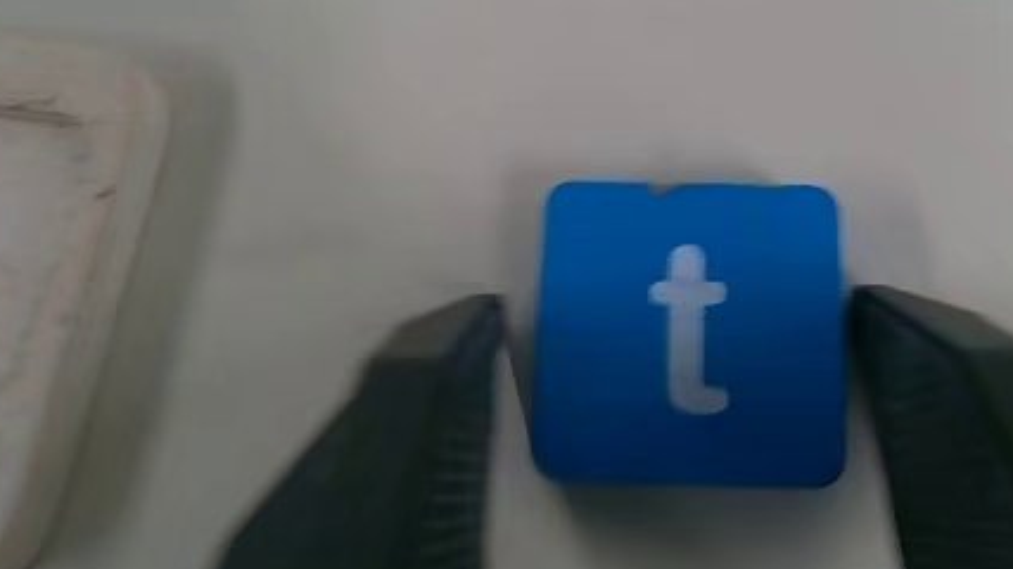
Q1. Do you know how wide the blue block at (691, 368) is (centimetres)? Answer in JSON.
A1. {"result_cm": 3.2}

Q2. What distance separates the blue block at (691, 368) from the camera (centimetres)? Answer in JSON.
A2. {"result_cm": 9.8}

